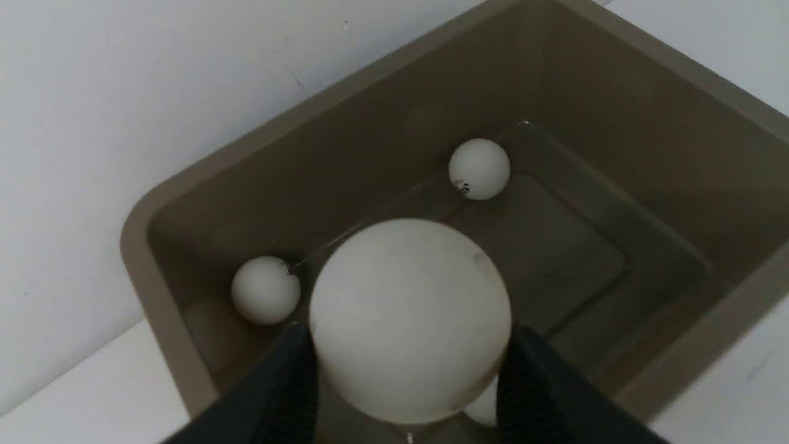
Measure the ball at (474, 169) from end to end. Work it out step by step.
Actual size: about 3.9 cm
Opposite edges: (449, 169), (510, 169)
Apparent size = 510 - 449 = 61 px
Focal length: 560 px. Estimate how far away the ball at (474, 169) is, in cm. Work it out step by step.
Distance from the camera = focal length * actual size / apparent size = 560 * 3.9 / 61 = 35.8 cm
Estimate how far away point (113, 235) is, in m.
0.306
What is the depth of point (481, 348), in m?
0.105
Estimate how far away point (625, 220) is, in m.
0.362
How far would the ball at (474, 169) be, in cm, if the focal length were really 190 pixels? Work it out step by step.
Distance from the camera = focal length * actual size / apparent size = 190 * 3.9 / 61 = 12.1 cm
